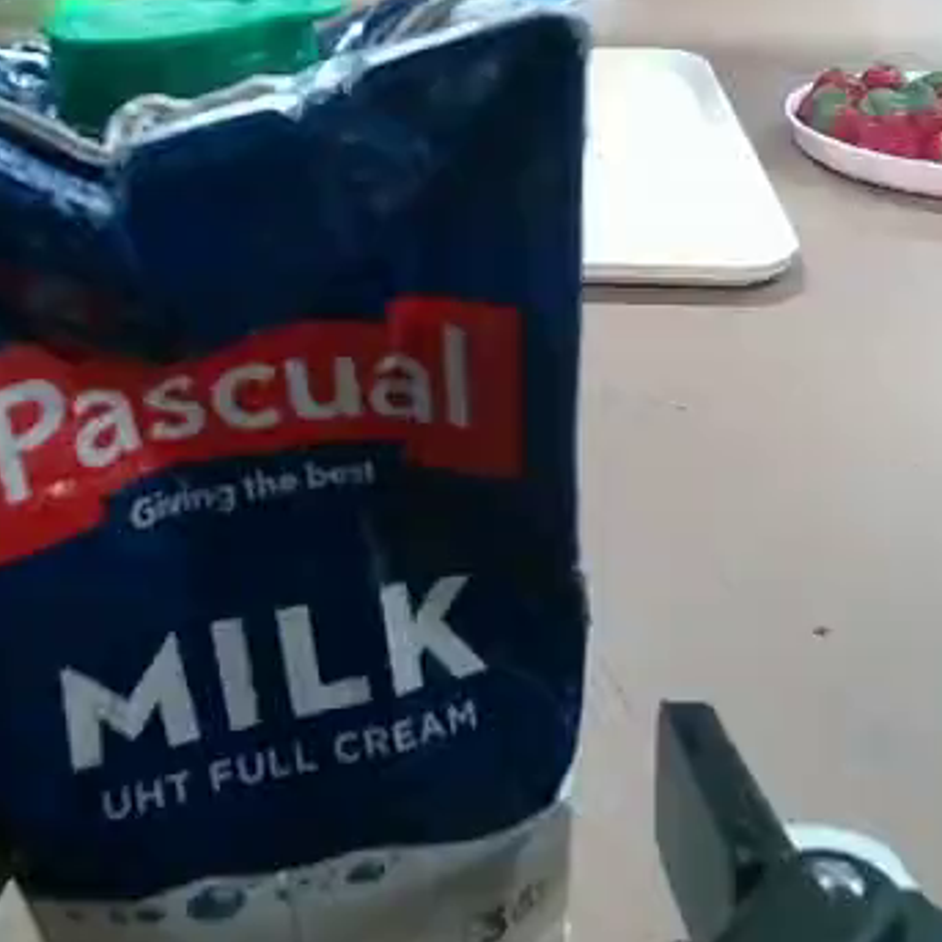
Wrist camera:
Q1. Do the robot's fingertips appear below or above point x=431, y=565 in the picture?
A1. below

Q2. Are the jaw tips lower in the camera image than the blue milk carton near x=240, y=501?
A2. yes

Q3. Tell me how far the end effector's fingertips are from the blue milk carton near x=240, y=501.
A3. 7.1 cm

